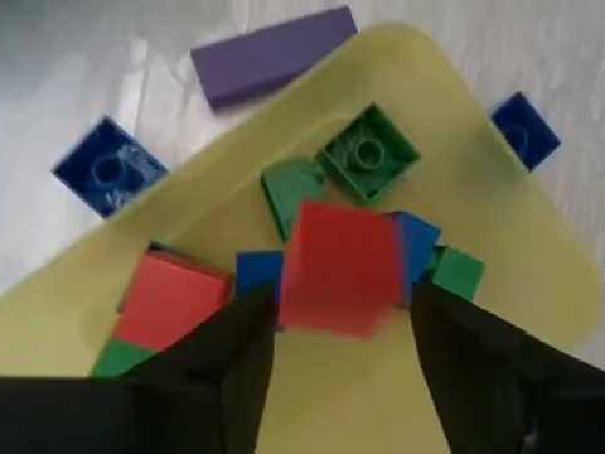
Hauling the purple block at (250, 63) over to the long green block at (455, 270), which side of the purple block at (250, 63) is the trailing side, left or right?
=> Left.
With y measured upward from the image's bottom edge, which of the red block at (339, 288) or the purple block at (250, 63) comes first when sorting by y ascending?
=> The red block.
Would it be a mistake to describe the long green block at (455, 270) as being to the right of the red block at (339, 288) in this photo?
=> No.
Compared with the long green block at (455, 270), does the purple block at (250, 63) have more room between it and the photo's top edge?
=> No.
